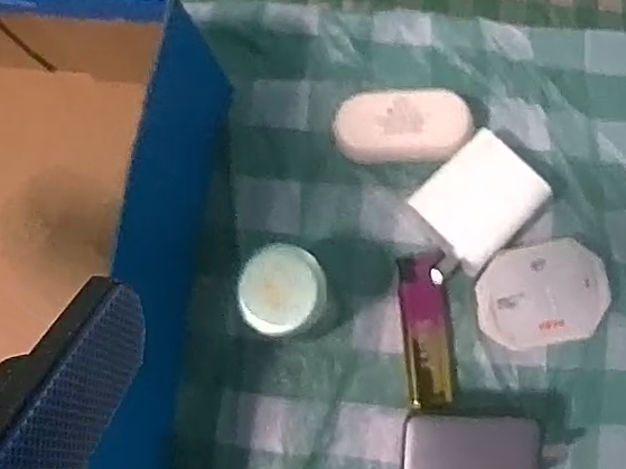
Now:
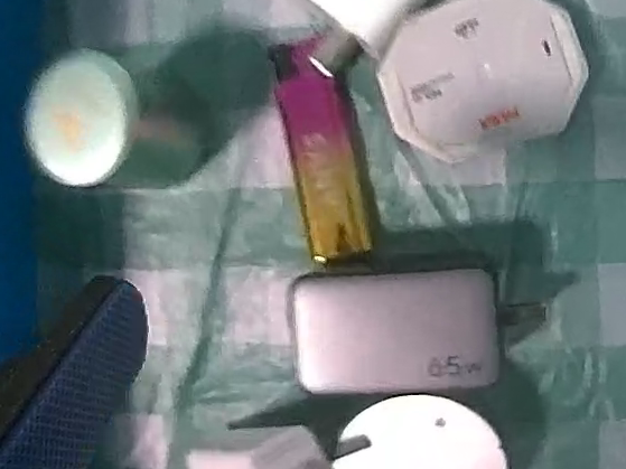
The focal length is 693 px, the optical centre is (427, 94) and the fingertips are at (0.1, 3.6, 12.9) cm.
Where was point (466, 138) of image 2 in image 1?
[528, 335]
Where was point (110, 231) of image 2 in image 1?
[250, 366]
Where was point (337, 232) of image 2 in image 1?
[431, 387]
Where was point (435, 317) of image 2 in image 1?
[500, 446]
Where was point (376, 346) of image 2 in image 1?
[458, 461]
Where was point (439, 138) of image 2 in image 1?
[511, 334]
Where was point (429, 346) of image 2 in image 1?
[494, 464]
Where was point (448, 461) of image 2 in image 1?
out of view
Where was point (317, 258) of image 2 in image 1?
[414, 402]
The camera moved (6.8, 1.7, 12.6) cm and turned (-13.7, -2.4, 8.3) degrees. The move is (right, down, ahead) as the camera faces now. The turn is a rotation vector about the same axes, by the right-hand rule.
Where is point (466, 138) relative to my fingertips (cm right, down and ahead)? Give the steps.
In image 1: (528, 335)
Lens distortion: too large to triangulate
Depth by eye ≈ 24.7 cm
Right of the camera = (x - centre x) * depth / focal length = (466 - 427) * 24.7 / 693 = 1.4 cm
Down from the camera = (y - centre y) * depth / focal length = (138 - 94) * 24.7 / 693 = 1.6 cm
Offset = (right, down, depth) - fingertips = (1.4, 1.6, 24.7) - (0.1, 3.6, 12.9) = (1.3, -2.0, 11.8) cm
Between the fingers? no
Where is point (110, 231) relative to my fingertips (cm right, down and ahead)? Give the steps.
In image 1: (250, 366)
Lens distortion: too large to triangulate
Depth by eye ≈ 27.2 cm
Right of the camera ≈ -13.6 cm
Down from the camera ≈ 5.9 cm
Offset = (right, down, depth) - fingertips = (-13.6, 5.9, 27.2) - (0.1, 3.6, 12.9) = (-13.7, 2.3, 14.3) cm
Between the fingers? no
